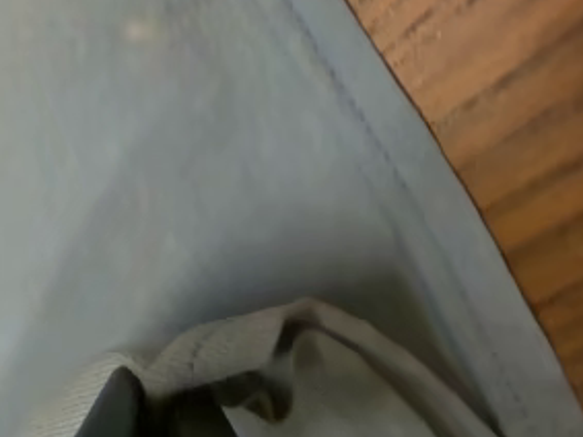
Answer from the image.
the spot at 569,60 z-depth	12 centimeters
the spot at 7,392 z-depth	18 centimeters
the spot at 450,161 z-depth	13 centimeters
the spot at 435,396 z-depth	14 centimeters
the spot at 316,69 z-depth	13 centimeters
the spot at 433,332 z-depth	14 centimeters
